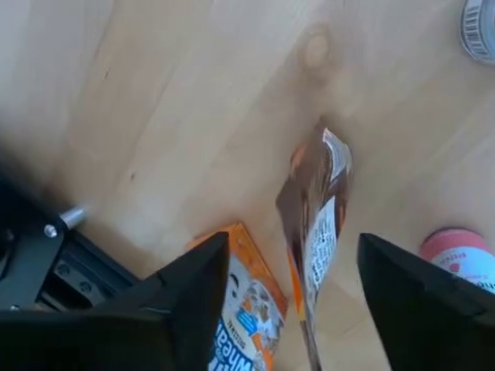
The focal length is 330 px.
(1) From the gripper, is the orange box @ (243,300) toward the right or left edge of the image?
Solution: left
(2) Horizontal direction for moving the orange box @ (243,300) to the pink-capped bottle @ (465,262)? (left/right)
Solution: right
